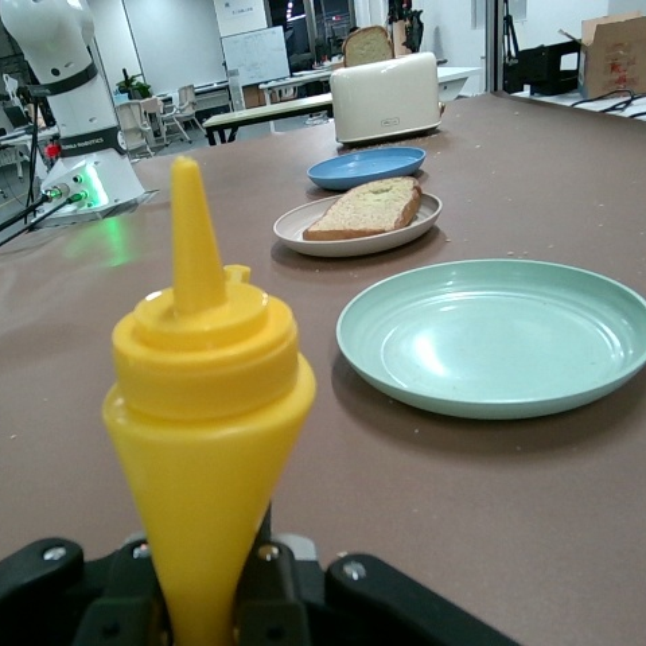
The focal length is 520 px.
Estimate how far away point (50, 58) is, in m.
0.914
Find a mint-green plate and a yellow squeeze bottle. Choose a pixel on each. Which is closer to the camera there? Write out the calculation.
Mint-green plate: pixel (481, 339), depth ≈ 36.6 cm
Yellow squeeze bottle: pixel (206, 407), depth ≈ 8.7 cm
Comparison: 8.7 < 36.6
Closer to the camera: yellow squeeze bottle
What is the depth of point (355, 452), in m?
0.297
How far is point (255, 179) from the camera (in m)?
1.049
